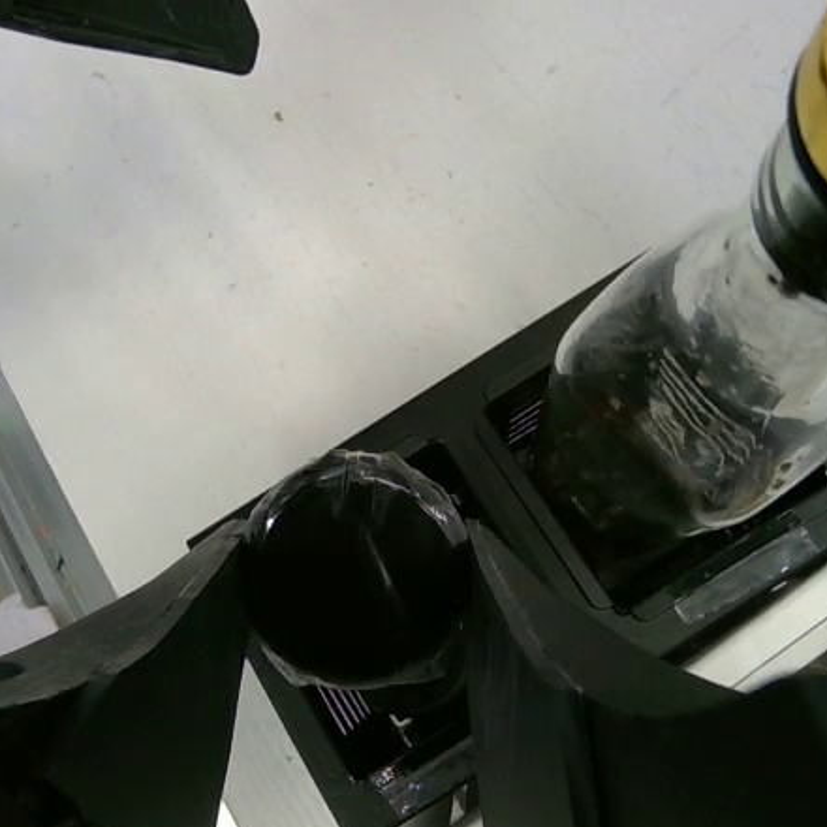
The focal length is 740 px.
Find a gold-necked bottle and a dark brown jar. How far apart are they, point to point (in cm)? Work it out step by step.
Gold-necked bottle: at (728, 374), depth ≈ 12.0 cm
Dark brown jar: at (354, 564), depth ≈ 12.9 cm
Difference in the image plane ≈ 6.9 cm
Depth difference = 12.9 - 12.0 = 0.9 cm
Total distance = sqrt(difference in the image plane^2 + depth difference^2) = sqrt(6.9^2 + 0.9^2) = 7.0 cm
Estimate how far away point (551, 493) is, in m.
0.223
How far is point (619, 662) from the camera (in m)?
0.080
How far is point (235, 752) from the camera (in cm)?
34.8
